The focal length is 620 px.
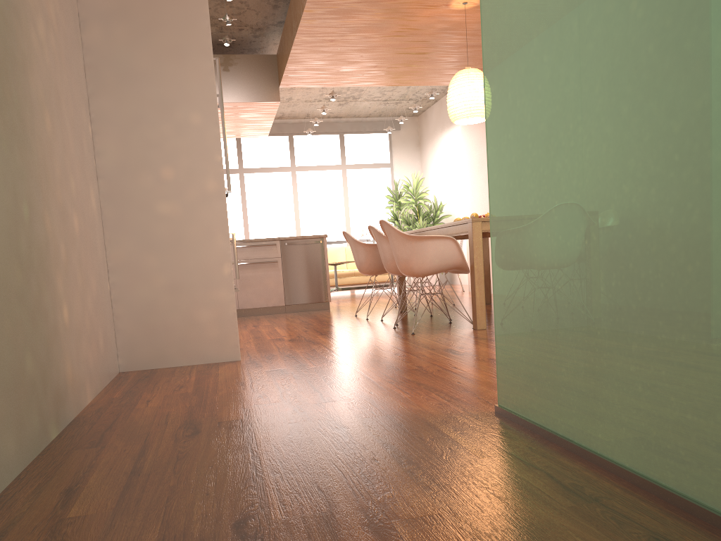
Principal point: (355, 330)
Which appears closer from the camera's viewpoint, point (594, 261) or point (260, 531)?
point (260, 531)

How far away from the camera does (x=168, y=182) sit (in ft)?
12.1

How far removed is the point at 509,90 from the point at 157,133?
2.42m

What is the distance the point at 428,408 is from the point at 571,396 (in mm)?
704

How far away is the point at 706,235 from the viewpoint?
1.19 metres

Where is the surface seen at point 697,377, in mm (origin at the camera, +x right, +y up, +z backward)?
(685, -94, -1247)

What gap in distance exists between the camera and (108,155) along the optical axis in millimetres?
3599

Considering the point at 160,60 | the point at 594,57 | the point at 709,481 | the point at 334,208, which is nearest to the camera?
the point at 709,481

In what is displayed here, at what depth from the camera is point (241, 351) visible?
14.1 ft

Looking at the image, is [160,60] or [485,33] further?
[160,60]

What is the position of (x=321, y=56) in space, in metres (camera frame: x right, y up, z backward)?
(-0.37, 2.99, -6.77)

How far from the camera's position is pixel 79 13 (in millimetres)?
3497

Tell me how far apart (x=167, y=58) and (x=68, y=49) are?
614mm

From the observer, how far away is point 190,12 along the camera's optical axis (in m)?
3.62

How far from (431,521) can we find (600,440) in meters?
0.55

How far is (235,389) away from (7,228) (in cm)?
127

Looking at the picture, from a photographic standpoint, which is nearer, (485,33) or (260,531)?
(260,531)

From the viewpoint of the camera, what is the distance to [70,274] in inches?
108

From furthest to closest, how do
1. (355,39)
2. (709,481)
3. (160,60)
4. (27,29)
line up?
(355,39) → (160,60) → (27,29) → (709,481)

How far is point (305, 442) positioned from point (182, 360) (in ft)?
6.64

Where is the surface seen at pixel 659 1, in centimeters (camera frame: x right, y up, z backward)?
(61, 66, -125)

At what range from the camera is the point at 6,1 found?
2191 mm

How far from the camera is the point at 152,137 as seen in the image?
3.64 metres
